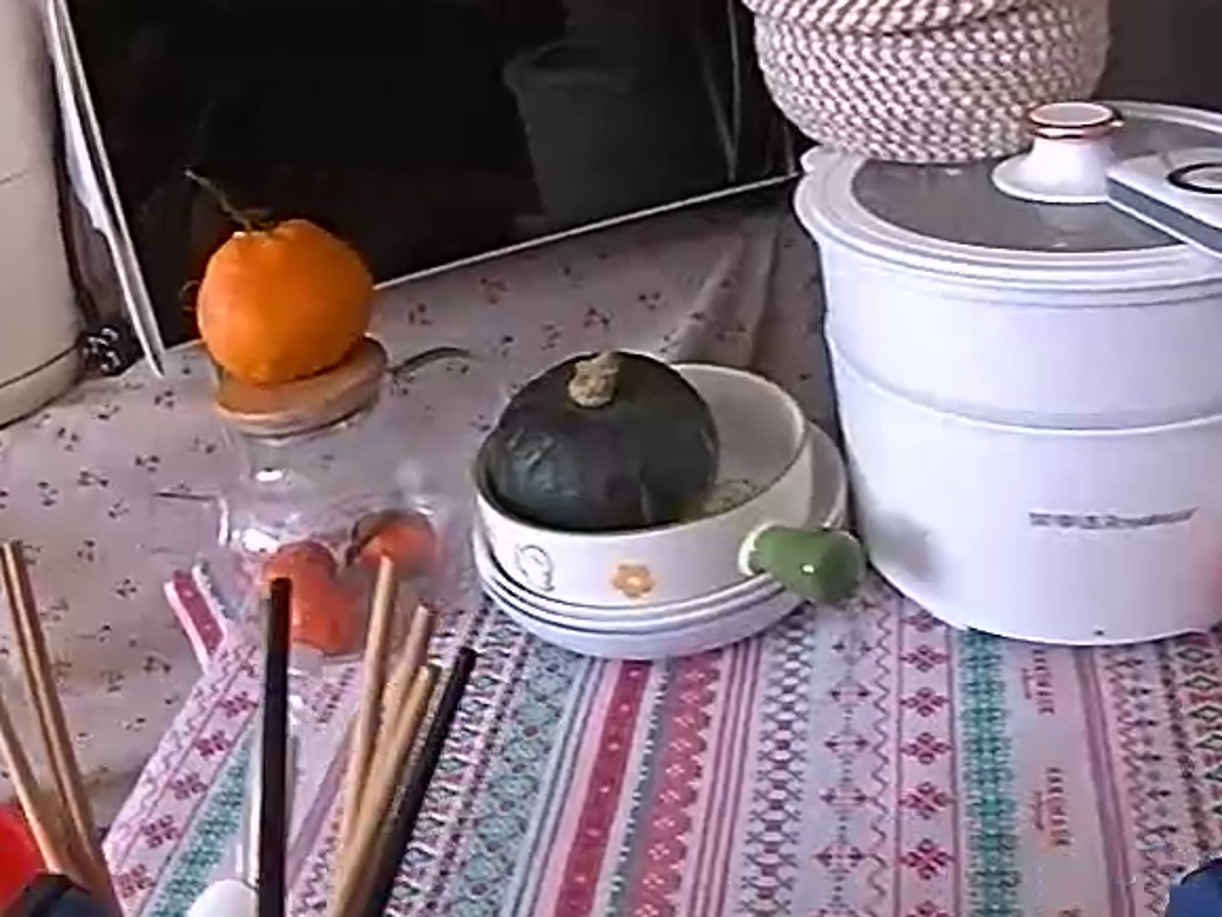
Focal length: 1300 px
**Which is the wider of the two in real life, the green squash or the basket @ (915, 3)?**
the basket

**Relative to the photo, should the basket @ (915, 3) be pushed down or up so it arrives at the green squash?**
down

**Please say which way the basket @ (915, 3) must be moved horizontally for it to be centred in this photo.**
left

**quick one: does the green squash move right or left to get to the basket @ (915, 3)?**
right

